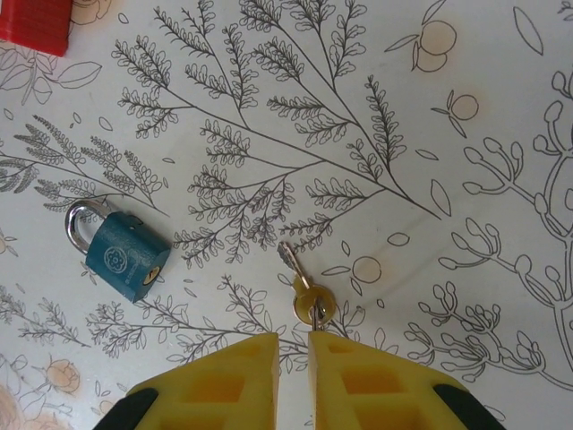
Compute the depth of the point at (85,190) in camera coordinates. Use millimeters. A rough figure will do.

136

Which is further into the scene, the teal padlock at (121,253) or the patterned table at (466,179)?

teal padlock

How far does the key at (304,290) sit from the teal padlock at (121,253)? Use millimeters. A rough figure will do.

66

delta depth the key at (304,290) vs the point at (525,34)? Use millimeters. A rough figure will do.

27

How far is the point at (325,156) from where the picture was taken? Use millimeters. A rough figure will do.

109

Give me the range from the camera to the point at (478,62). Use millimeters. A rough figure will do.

93

